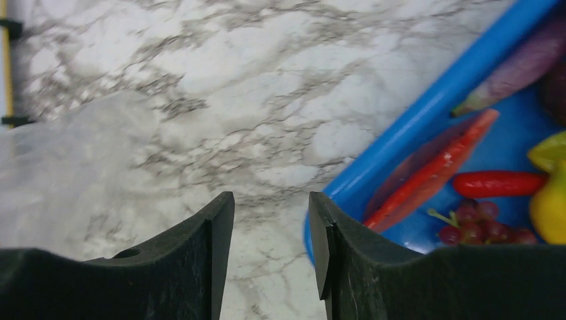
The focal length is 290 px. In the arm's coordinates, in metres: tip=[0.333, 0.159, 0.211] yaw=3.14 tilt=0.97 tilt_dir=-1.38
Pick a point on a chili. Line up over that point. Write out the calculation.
Chili: at (500, 184)
Going straight down, the gripper lands at: (321, 188)
Error right in the image ≈ 0.171 m
Error up in the image ≈ 0.003 m
Image right, in the arm's axes = (cos(yaw), sin(yaw)) = (cos(3.14), sin(3.14)) = (-1.000, 0.002)
Image up, in the arm's axes = (-sin(yaw), cos(yaw)) = (-0.002, -1.000)
Move = error right · image right + error up · image up = 0.171 · (-1.000, 0.002) + 0.003 · (-0.002, -1.000) = (-0.171, -0.003) m
Target = tip + move = (0.333, 0.159) + (-0.171, -0.003) = (0.162, 0.156) m
Length of the move = √((-0.171)² + (-0.003)²) = 0.171 m
Lined up before moving (within 0.02 m)? 0.171 ≥ 0.02, so no
